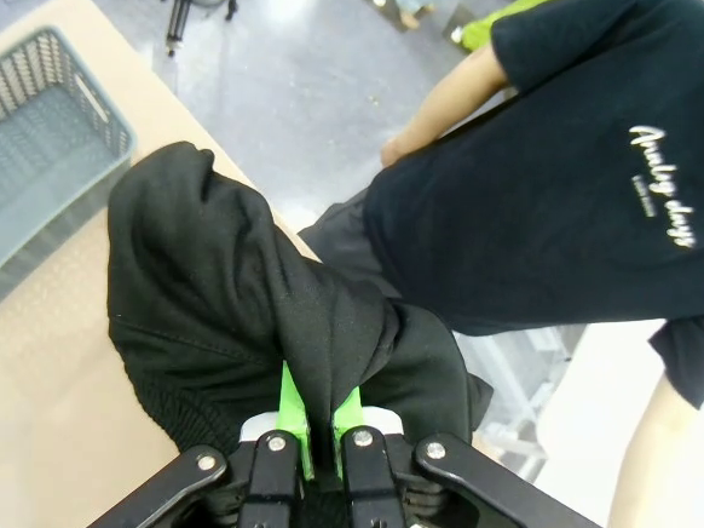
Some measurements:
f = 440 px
Input: how far is the spot at pixel (x=92, y=464) from the spot at pixel (x=684, y=273) in real life
Output: 716 millimetres
Input: How far is the spot at pixel (x=561, y=477) to the spot at pixel (x=332, y=119)?
Output: 1470 millimetres
Input: Does the spot at pixel (x=480, y=0) sit beyond the 5000 millimetres mark from the camera?
Output: no
Input: closer to camera: the spot at pixel (x=684, y=273) or the spot at pixel (x=561, y=477)?
Output: the spot at pixel (x=684, y=273)
